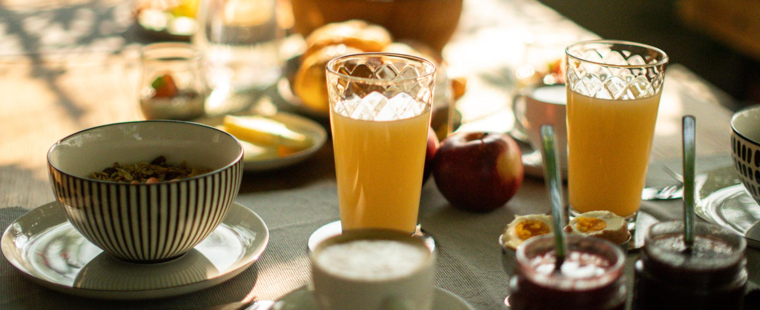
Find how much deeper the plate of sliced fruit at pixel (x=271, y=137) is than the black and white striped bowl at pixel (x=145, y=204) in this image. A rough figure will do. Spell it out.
eleven inches
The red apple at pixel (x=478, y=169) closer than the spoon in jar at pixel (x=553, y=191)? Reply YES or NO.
NO
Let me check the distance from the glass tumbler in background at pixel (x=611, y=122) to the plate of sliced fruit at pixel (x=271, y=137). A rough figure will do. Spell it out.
thirteen inches
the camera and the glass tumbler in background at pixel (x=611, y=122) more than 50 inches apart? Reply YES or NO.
NO
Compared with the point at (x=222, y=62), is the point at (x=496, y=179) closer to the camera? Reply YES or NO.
YES
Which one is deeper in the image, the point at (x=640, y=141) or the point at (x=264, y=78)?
the point at (x=264, y=78)
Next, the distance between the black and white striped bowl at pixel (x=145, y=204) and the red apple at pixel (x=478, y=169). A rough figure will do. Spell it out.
twelve inches
